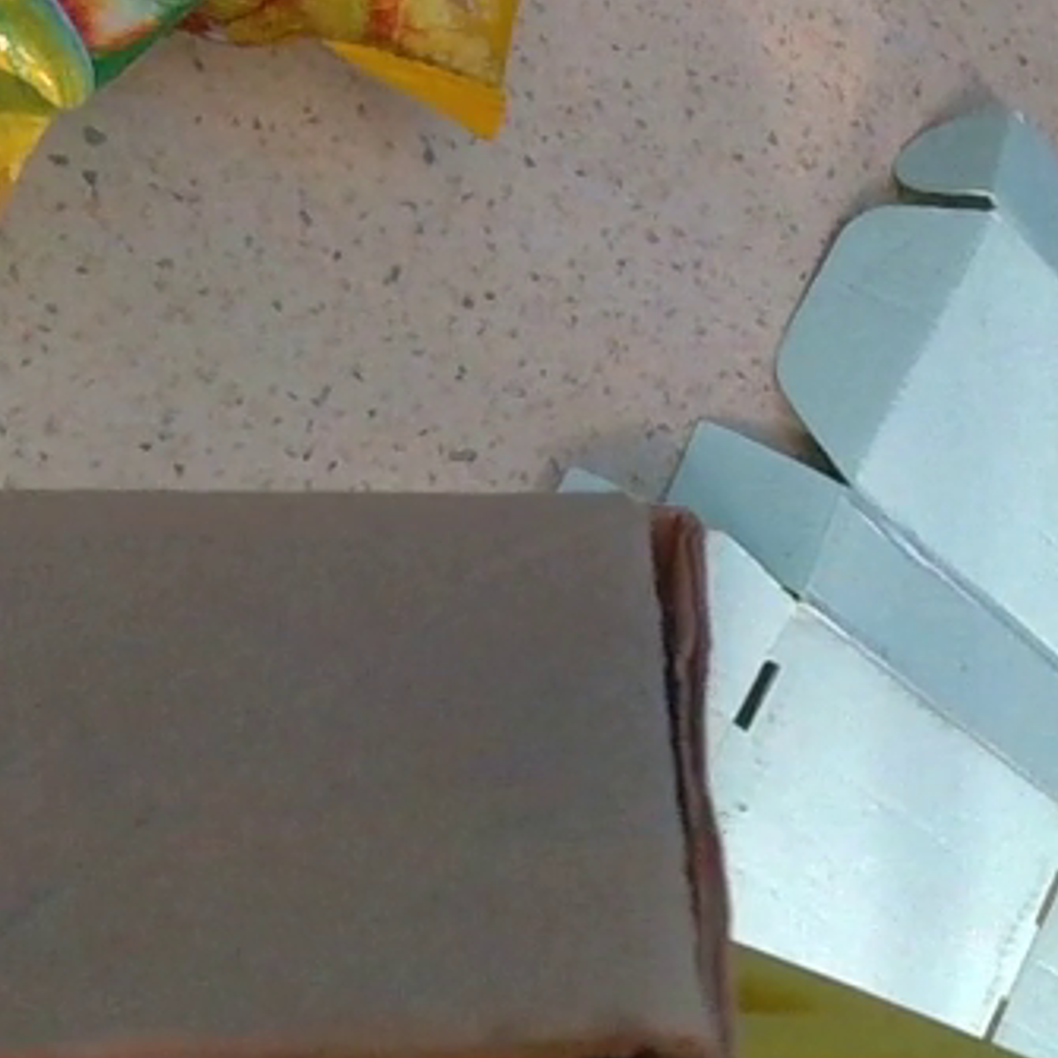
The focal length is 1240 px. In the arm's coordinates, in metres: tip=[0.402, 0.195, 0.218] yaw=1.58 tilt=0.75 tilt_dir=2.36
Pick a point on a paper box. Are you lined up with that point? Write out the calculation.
Paper box: at (159, 784)
Where the gripper would land if it went straight down: (109, 745)
Error right in the picture ≈ -0.038 m (measured in the arm's xy plane; from this camera angle, the point appears right of the landing spot)
Error up in the picture ≈ 0.020 m (measured in the arm's xy plane; from this camera angle, the point appears below the landing spot)
Picture right, in the arm's axes = (cos(yaw), sin(yaw)) = (cos(1.58), sin(1.58)) = (-0.009, 1.000)
Picture up, in the arm's axes = (-sin(yaw), cos(yaw)) = (-1.000, -0.009)
Move = error right · picture right + error up · picture up = -0.038 · (-0.009, 1.000) + 0.020 · (-1.000, -0.009) = (-0.020, -0.038) m
Goal = tip + move = (0.402, 0.195) + (-0.020, -0.038) = (0.382, 0.157) m
Distance to move = √((-0.020)² + (-0.038)²) = 0.043 m
Lined up (within 0.02 m)? 0.043 ≥ 0.02, so no
